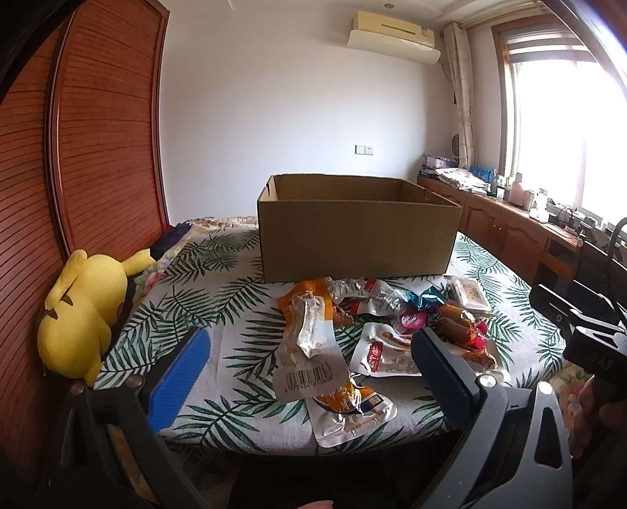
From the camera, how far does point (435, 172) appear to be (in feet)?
5.757

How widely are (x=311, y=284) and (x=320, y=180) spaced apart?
28.0 centimetres

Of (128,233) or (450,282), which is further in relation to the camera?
(128,233)

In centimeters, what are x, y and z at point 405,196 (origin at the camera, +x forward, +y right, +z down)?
(49.9, 20.8, -14.4)

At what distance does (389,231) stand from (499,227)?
1.384 m

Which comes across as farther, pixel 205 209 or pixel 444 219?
pixel 205 209

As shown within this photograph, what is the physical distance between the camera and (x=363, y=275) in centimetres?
35.1

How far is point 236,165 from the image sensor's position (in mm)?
1924

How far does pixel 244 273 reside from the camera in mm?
368

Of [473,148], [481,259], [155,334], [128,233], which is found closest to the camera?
[155,334]

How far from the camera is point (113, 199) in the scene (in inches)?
26.44

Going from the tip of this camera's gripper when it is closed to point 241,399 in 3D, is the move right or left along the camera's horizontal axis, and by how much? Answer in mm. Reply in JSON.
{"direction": "left", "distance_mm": 61}

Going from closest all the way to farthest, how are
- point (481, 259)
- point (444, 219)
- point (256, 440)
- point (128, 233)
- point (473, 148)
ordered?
point (256, 440) → point (444, 219) → point (481, 259) → point (128, 233) → point (473, 148)

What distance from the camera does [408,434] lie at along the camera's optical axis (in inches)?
5.80

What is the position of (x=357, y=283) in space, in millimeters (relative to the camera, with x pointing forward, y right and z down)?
(314, 59, 31)

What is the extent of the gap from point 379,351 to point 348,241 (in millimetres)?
155

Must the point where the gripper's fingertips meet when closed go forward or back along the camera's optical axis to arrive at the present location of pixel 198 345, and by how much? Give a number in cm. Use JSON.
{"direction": "back", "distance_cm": 3.9}

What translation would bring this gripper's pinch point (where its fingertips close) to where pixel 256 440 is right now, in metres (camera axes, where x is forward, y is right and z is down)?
(0.012, -0.042, 0.103)

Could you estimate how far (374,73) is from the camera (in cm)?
164.1

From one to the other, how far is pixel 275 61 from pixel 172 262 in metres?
2.046

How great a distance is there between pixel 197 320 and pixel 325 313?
0.157m

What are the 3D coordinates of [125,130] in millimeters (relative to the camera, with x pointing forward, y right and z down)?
(666, -781, -546)

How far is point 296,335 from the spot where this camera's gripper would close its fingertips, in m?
0.093

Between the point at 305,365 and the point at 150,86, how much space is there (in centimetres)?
136.1

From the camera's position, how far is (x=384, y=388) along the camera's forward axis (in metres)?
0.189

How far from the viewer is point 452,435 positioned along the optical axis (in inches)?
5.63

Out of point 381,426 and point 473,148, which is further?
point 473,148
